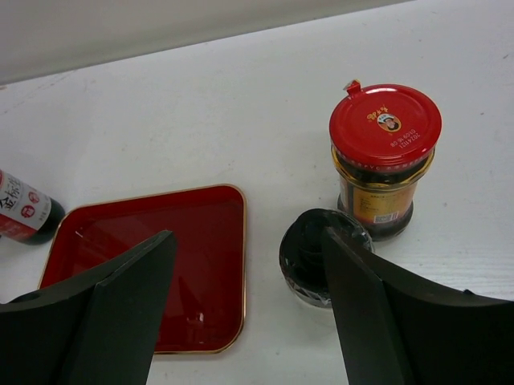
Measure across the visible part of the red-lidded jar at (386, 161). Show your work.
True span: about 6.1 cm
Edges: (332, 141), (422, 175)
Span in pixels = sqrt((422 - 332)^2 + (175 - 141)^2) = 96 px
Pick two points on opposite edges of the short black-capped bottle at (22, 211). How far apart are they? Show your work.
True span: about 6.2 cm
Edges: (9, 237), (34, 188)
Span in pixels = sqrt((34 - 9)^2 + (237 - 188)^2) = 55 px
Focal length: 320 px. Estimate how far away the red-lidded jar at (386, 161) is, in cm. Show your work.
Distance from the camera = focal length * true span / span in pixels = 320 * 6.1 / 96 = 20.3 cm
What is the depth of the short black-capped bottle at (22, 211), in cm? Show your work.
Distance from the camera = focal length * true span / span in pixels = 320 * 6.2 / 55 = 36.1 cm
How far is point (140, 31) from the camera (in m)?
0.565
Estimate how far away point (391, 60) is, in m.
0.398
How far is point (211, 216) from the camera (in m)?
0.349
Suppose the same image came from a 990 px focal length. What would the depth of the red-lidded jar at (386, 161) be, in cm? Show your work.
Distance from the camera = focal length * true span / span in pixels = 990 * 6.1 / 96 = 62.9 cm
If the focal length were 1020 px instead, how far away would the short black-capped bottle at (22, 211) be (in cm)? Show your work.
Distance from the camera = focal length * true span / span in pixels = 1020 * 6.2 / 55 = 115.0 cm
